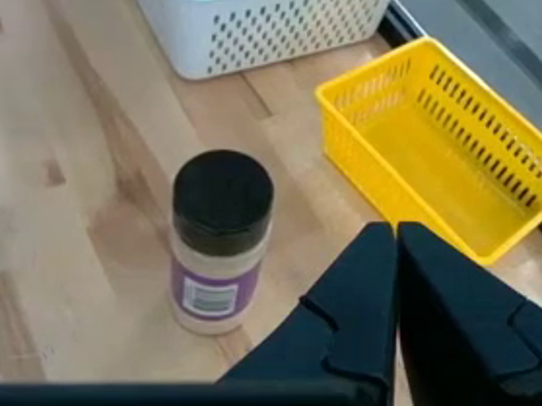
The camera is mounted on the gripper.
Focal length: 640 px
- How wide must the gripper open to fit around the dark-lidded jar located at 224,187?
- Roughly 4.4 cm.
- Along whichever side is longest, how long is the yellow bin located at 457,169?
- Roughly 16.1 cm.
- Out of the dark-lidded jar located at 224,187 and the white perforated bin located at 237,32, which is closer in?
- The dark-lidded jar.
